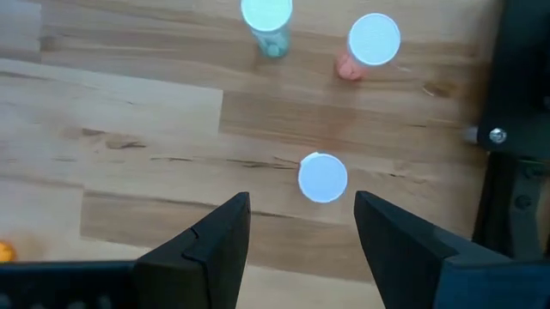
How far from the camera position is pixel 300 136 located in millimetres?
214

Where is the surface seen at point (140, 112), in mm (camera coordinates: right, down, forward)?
(-108, -32, 214)

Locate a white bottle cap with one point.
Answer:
[324, 178]

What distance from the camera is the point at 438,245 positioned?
65mm

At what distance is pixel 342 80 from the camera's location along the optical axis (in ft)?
0.687

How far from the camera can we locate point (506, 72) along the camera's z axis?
0.181 metres

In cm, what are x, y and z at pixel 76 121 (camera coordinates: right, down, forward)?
(-16.0, -2.6, 21.5)

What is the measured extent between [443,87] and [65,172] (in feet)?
0.986

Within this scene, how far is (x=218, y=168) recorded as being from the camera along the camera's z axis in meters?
0.217

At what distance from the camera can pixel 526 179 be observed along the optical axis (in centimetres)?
18.7

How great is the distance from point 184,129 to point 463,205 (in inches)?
8.88

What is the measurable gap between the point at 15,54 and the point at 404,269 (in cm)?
29.3

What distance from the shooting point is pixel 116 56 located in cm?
21.0

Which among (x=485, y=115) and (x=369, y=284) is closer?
(x=485, y=115)

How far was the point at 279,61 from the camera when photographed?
209 mm

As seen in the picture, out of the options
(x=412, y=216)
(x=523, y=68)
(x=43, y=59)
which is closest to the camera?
(x=412, y=216)

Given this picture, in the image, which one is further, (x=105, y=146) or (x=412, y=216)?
(x=105, y=146)

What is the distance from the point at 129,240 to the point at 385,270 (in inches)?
8.32
